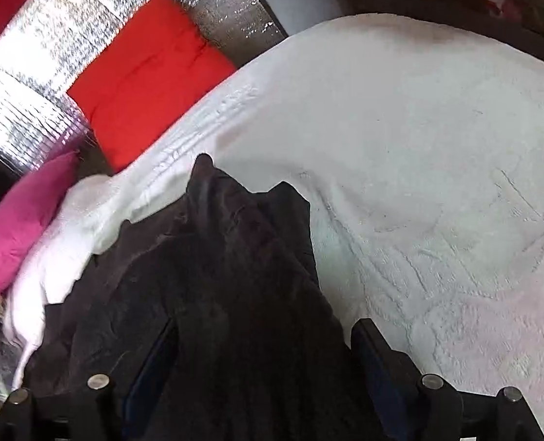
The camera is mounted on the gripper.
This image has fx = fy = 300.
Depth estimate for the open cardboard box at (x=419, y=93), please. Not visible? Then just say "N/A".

N/A

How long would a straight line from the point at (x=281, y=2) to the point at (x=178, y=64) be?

About 15.5 inches.

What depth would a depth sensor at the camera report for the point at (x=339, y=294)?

About 7.6 inches.

